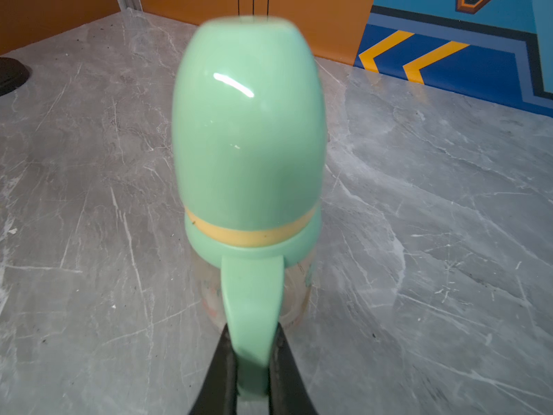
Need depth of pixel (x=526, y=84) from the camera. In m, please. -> 0.413
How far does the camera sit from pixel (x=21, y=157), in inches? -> 10.0
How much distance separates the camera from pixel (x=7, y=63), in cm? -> 34.5
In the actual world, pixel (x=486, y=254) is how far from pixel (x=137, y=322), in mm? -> 314
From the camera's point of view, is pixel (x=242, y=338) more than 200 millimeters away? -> No
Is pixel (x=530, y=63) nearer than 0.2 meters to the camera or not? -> No
